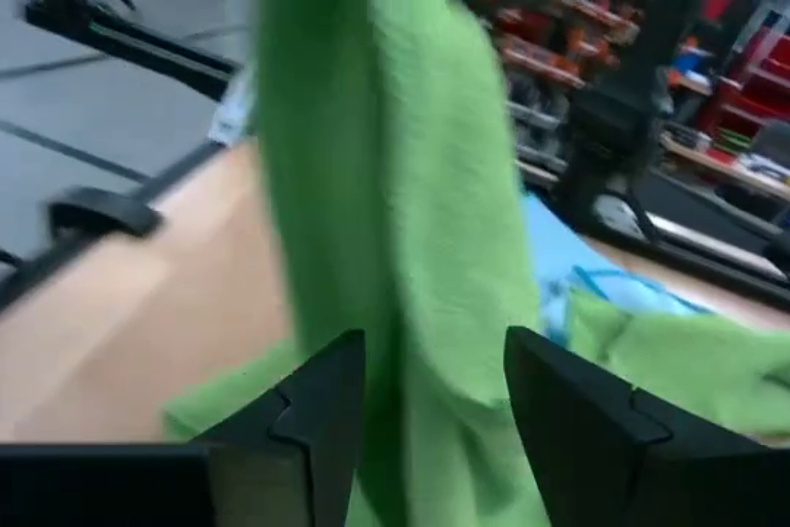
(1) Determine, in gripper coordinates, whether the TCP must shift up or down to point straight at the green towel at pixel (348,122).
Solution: Up
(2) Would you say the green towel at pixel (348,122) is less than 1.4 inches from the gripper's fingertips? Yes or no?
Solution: No
